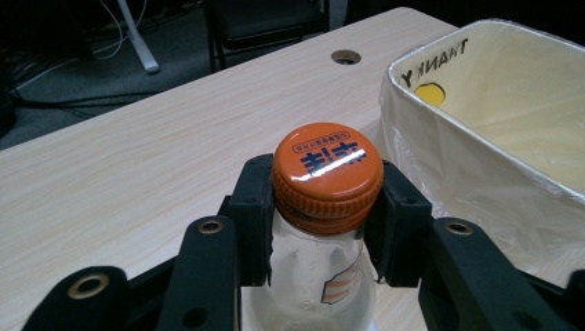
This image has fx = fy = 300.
Could you estimate how far the point at (64, 71) is from the camera? Round it.

1.62 meters

Distance of the point at (396, 47) from the lens? Round it.

0.52 meters

Is the separation between the point at (491, 280) and the camera under 0.02 meters? (yes/no)

no

Compared to the point at (142, 264), how much farther from the lens is the point at (135, 137)? Round it.

0.11 meters

how about the point at (44, 185), is it farther than 0.2 meters from the camera
(yes/no)

yes

